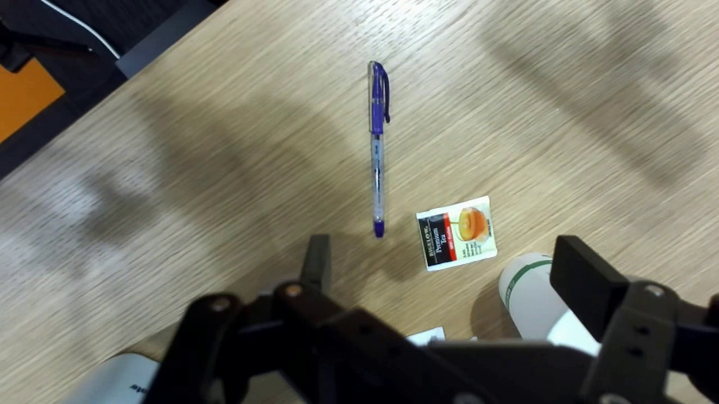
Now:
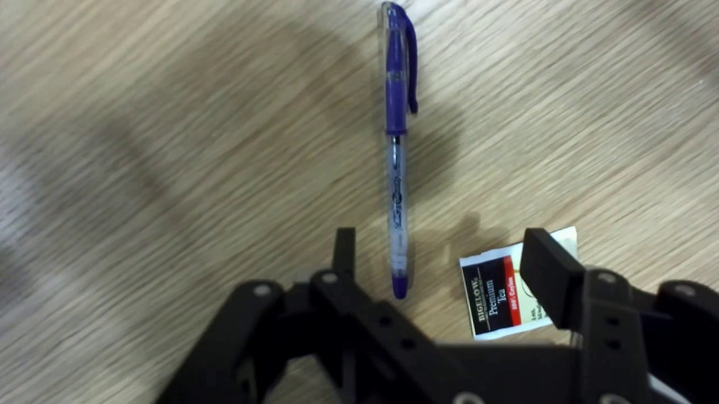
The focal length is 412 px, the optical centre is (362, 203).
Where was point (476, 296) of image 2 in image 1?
[427, 238]
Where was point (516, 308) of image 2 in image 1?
[453, 248]
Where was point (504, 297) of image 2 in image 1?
[445, 240]
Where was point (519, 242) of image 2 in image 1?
[453, 204]
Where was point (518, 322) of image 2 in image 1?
[454, 258]
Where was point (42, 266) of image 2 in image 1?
[165, 207]
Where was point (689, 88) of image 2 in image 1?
[551, 113]
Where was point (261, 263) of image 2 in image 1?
[295, 211]
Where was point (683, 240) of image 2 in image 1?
[559, 208]
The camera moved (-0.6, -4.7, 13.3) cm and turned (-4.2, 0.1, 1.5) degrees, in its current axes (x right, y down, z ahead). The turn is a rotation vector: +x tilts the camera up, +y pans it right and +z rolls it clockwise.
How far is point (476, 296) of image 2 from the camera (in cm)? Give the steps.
Match in image 1: (427, 238)
Lens distortion: small
With the camera's turn undone = (427, 238) rotated by (4.2, -0.1, -1.5) degrees = (427, 206)
Parallax in y = 206 - 296 = -90 px
Pixels from centre = 206 - 203 = 3 px
Depth = (focal length · move down - pixels from centre · move ahead) / parallax = (412 · (-4.7) - 3 · 13.3) / (-90) = (-1936.4 - 39.9) / (-90) = -1976.3 / (-90) = 22.0 cm
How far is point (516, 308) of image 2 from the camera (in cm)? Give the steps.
Match in image 1: (453, 248)
Lens distortion: small
With the camera's turn undone = (453, 248) rotated by (4.2, -0.1, -1.5) degrees = (453, 215)
Parallax in y = 215 - 308 = -93 px
Pixels from centre = 215 - 203 = 12 px
Depth = (focal length · move down - pixels from centre · move ahead) / parallax = (412 · (-4.7) - 12 · 13.3) / (-93) = (-1936.4 - 159.6) / (-93) = -2096 / (-93) = 22.5 cm
